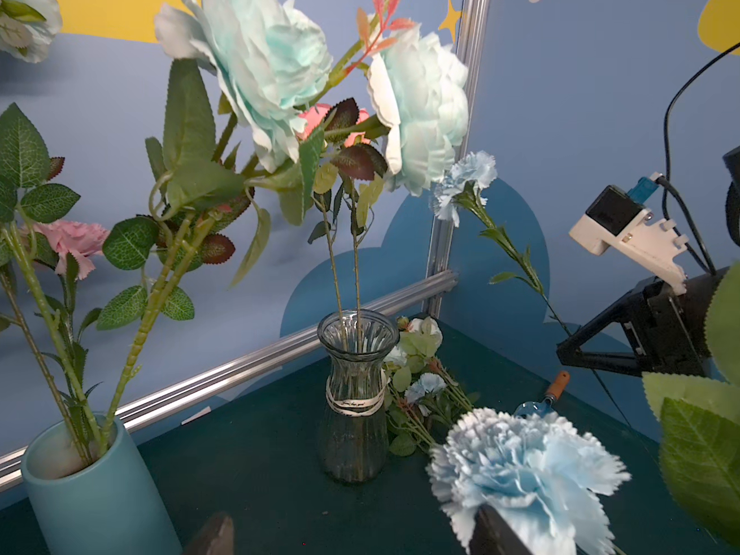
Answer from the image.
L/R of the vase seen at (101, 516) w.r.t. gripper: Left
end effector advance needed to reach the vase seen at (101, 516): 11.9 centimetres
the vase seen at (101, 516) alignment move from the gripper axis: 18.7 centimetres left; 17.8 centimetres down
